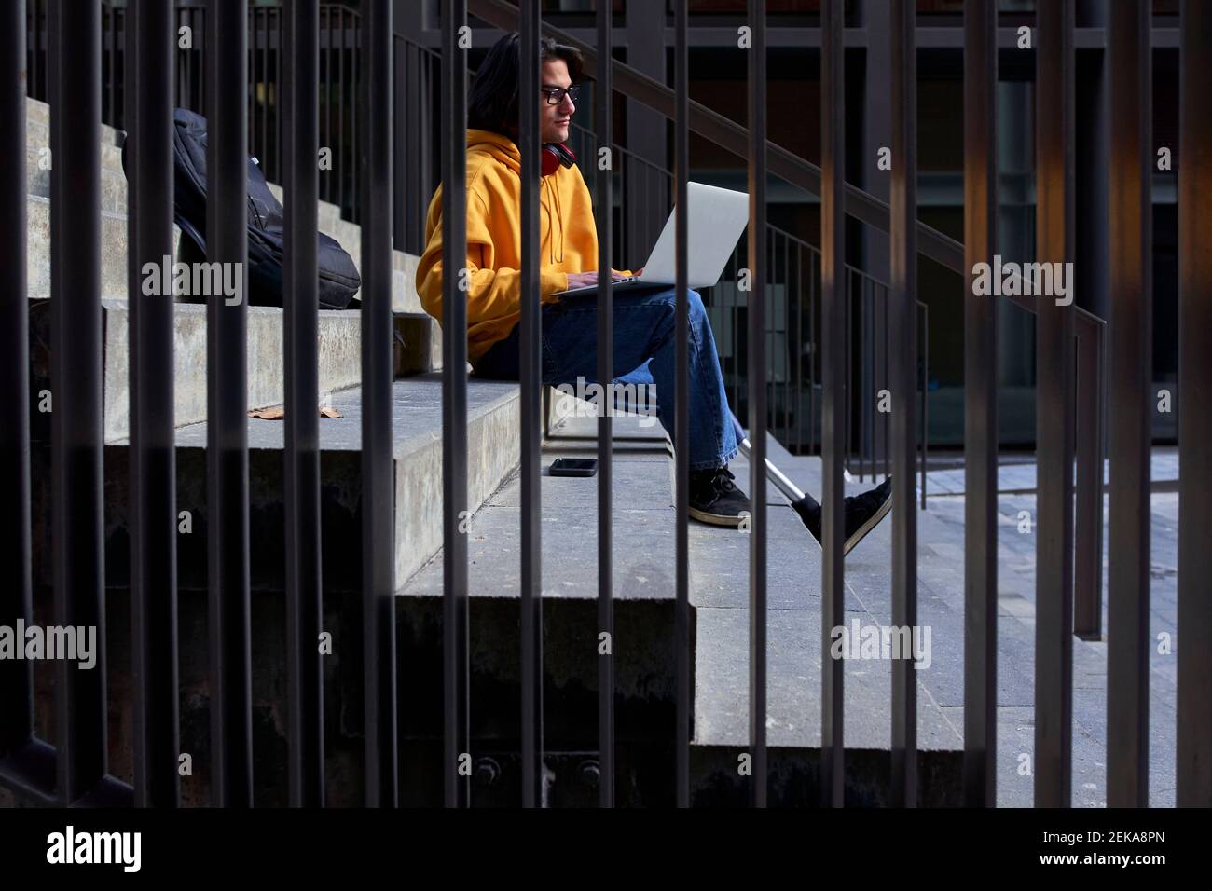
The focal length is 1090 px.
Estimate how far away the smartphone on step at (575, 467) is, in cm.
307.0
